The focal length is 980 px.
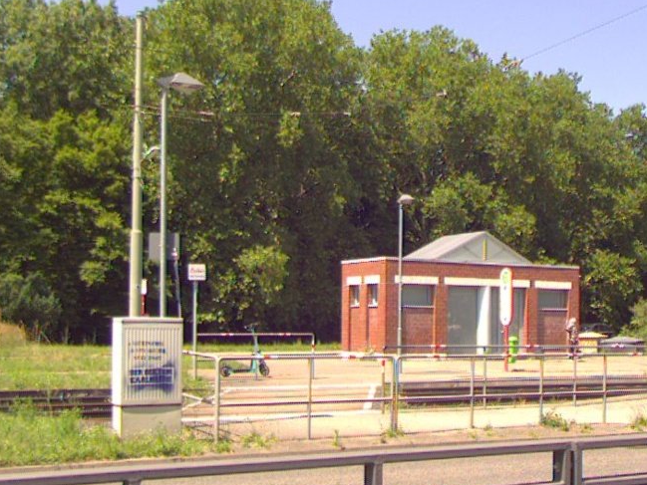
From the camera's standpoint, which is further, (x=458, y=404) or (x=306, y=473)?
(x=458, y=404)

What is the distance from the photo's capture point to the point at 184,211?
54637mm

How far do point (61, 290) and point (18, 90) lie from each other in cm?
1442

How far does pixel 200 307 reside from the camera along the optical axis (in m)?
54.5

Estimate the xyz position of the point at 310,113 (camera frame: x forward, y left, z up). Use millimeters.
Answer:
(63466, 791, 7927)

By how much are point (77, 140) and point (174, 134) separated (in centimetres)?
666

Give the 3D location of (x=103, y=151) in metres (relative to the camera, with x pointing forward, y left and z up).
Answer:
(51.95, 11.36, 4.46)

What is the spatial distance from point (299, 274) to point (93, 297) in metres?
13.5

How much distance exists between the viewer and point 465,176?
2670 inches

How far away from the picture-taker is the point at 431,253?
33.4 m

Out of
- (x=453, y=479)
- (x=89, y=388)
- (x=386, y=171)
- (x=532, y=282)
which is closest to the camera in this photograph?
(x=453, y=479)

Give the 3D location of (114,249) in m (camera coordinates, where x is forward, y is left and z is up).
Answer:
(51.13, 10.69, -0.39)

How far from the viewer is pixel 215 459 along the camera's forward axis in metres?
11.0

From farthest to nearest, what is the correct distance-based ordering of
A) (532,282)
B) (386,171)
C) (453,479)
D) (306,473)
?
(386,171) > (532,282) > (306,473) > (453,479)

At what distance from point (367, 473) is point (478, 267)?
25.4m

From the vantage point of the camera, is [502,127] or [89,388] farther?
[502,127]

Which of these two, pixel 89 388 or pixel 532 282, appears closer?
pixel 89 388

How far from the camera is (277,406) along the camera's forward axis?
14906 mm

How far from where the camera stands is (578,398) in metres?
16.9

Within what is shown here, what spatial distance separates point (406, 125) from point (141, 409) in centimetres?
5882

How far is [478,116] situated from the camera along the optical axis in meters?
75.2

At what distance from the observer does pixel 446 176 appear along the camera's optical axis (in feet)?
234

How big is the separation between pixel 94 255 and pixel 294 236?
17.3m
